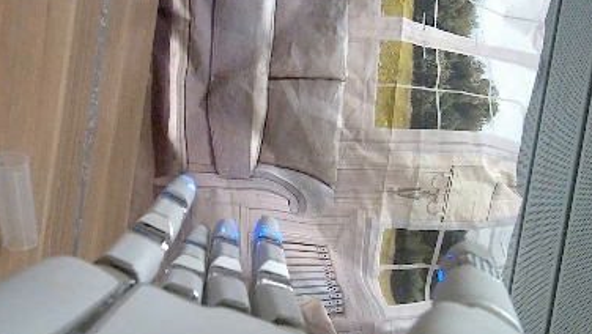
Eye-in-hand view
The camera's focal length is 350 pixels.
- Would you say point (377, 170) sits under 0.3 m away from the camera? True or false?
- false
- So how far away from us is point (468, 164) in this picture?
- 0.74 m
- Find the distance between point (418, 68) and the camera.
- 0.74 m
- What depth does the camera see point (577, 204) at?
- 1.44 m
